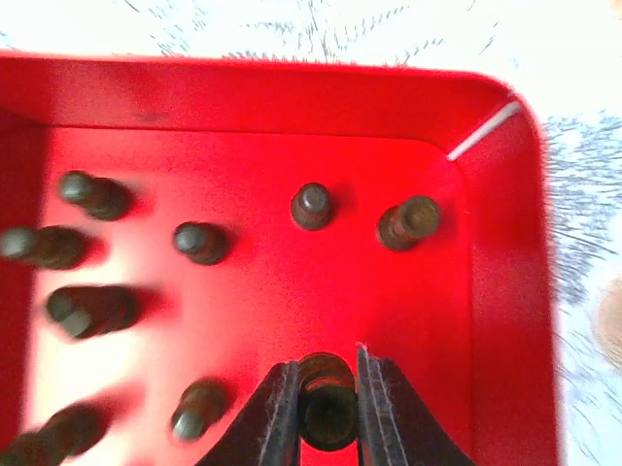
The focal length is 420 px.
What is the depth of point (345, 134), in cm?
16.0
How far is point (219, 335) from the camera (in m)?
0.151
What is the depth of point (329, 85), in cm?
11.8
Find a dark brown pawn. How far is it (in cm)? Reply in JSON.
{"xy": [93, 193], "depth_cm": 13.2}
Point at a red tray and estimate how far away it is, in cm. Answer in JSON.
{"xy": [214, 133], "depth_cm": 15.9}
